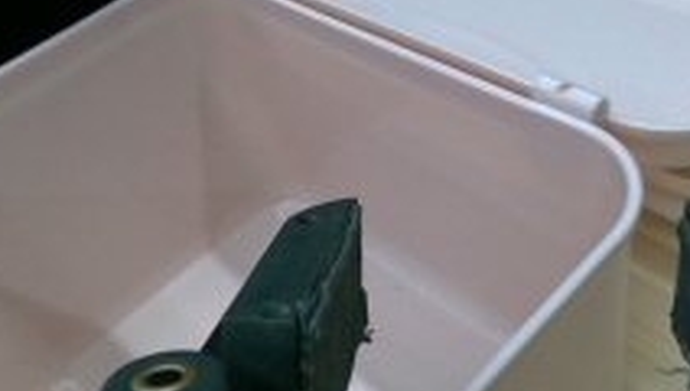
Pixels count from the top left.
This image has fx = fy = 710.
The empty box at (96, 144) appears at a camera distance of 0.295 m.
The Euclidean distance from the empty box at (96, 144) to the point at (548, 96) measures 0.188 m.
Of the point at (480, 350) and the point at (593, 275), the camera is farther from the point at (480, 350).
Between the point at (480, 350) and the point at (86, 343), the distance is 0.175 m.
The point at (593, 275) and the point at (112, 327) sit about 0.253 m from each other.
